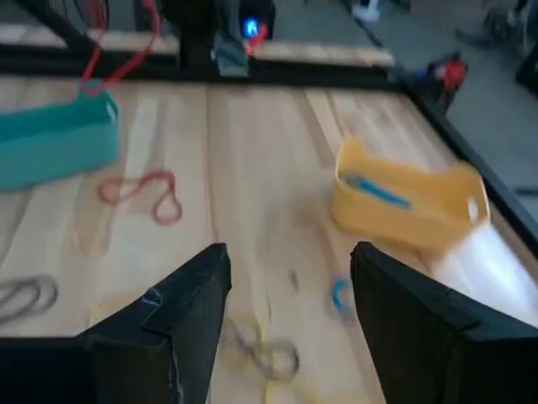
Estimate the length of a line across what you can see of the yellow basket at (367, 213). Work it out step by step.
Actual size ≈ 15.3 cm
Opposite edges: (335, 181), (489, 216)
Size in pixels = √((489 - 335)² + (216 - 181)²) = 158 px
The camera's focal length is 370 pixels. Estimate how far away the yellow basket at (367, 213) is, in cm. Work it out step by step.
Distance from the camera = focal length · actual size / size in pixels = 370 · 15.3 / 158 = 35.8 cm
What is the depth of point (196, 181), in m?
0.423
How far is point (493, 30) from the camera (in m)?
3.769
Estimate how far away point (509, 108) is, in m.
2.689
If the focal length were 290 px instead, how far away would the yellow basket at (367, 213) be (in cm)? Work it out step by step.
Distance from the camera = focal length · actual size / size in pixels = 290 · 15.3 / 158 = 28.1 cm
